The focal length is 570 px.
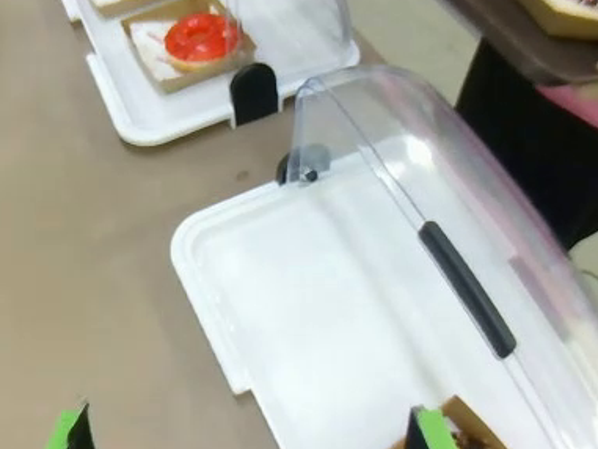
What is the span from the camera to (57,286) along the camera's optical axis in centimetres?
52.4

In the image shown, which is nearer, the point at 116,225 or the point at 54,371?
the point at 54,371

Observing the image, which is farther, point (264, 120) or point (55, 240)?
point (264, 120)

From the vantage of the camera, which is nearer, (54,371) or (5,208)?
(54,371)

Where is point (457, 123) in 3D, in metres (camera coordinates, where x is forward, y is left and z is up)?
(0.436, -0.126, 0.081)

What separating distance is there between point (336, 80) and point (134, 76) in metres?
0.348

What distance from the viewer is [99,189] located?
0.587m

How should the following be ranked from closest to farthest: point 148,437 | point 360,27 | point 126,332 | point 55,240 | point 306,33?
1. point 148,437
2. point 126,332
3. point 55,240
4. point 306,33
5. point 360,27

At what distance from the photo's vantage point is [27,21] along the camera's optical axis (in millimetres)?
747

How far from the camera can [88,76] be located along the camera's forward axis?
681 millimetres

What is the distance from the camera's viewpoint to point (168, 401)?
1.543 feet

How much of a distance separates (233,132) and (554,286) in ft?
1.310

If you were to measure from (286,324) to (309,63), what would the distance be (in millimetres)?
309

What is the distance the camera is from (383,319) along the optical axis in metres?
0.518

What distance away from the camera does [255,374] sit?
48.2 centimetres

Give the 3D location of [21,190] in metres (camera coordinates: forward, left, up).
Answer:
(0.583, 0.309, 0.042)

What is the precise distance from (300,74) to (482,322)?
1.389ft

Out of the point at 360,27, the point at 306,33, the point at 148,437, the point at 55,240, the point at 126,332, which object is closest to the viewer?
the point at 148,437

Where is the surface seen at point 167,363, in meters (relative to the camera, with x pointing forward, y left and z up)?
(0.489, 0.117, -0.124)

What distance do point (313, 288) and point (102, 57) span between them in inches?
16.19

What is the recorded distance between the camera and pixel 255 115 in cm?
63.7

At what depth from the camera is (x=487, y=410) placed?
1.555 ft

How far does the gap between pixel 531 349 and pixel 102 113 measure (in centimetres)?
54.2
